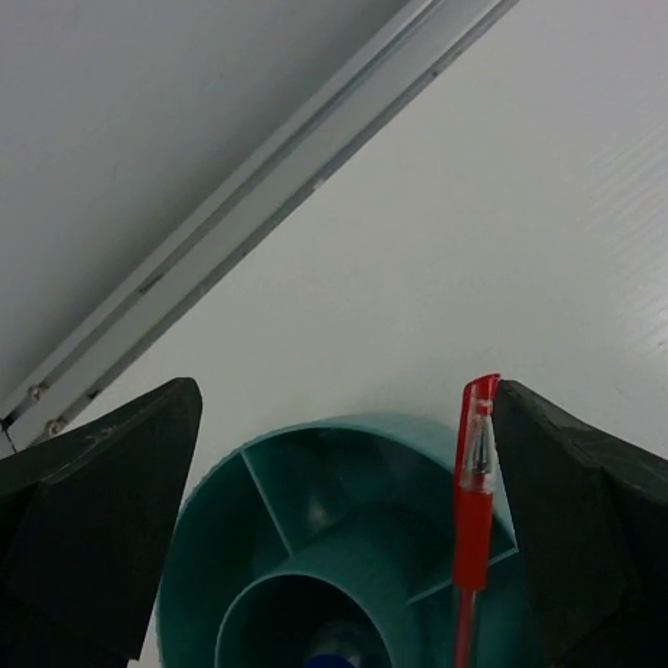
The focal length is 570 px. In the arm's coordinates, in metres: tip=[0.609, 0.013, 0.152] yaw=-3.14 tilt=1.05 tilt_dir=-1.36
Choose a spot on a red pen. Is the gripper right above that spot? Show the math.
Red pen: at (474, 459)
Where the gripper would land: (453, 395)
Error right in the image ≈ 0.027 m
Error up in the image ≈ -0.021 m
Image right, in the arm's axes = (cos(yaw), sin(yaw)) = (cos(-3.14), sin(-3.14)) = (-1.000, -0.002)
Image up, in the arm's axes = (-sin(yaw), cos(yaw)) = (0.002, -1.000)
Move = error right · image right + error up · image up = 0.027 · (-1.000, -0.002) + (-0.021) · (0.002, -1.000) = (-0.027, 0.021) m
Goal = tip + move = (0.609, 0.013) + (-0.027, 0.021) = (0.582, 0.034) m
Distance to move = √((-0.027)² + 0.021²) = 0.034 m
Lined up (within 0.02 m)? 0.034 ≥ 0.02, so no
